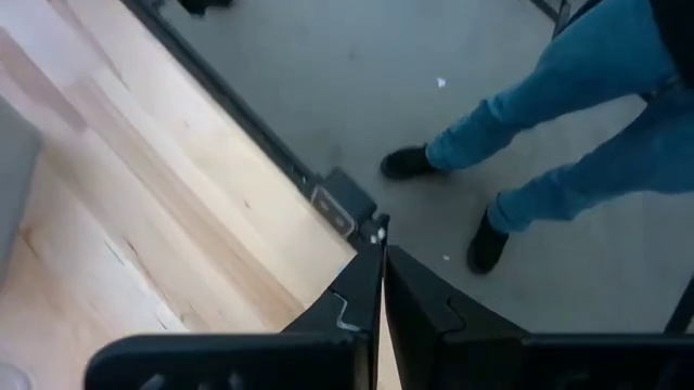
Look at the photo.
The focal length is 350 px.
Q: What's the distance to the spot at pixel (672, 322) from the camera position? Tell me briefly.
A: Somewhere near 1.29 metres.
Q: What's the distance to the spot at pixel (556, 181) from the camera position? Tell me briefly.
A: Somewhere near 0.91 metres.
Q: What's the distance to the spot at pixel (40, 223) from the camera position? Tell me briefly.
A: Somewhere near 0.27 metres.
Q: What's the distance to the spot at pixel (501, 289) from the camera position? Tell me briefly.
A: Somewhere near 1.21 metres.
Q: What's the distance to the spot at pixel (320, 155) from the camera position? Tell me briefly.
A: Somewhere near 1.24 metres.
Q: What's the distance to the spot at pixel (595, 208) from the camera position? Tell me briefly.
A: Somewhere near 1.38 metres.
Q: Please estimate how far the spot at pixel (53, 108) lies from the spot at pixel (672, 322). Tell me briefly.
A: About 1.84 metres.
